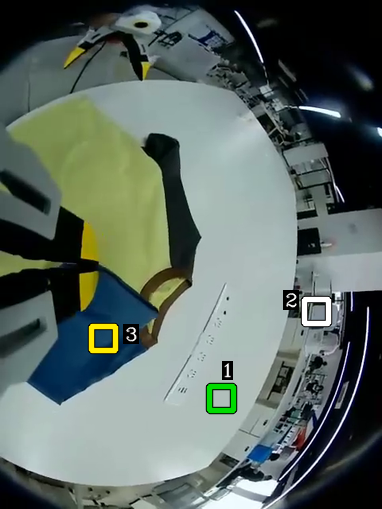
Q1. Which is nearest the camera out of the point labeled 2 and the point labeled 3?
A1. The point labeled 3

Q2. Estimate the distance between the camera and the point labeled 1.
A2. ~356 mm

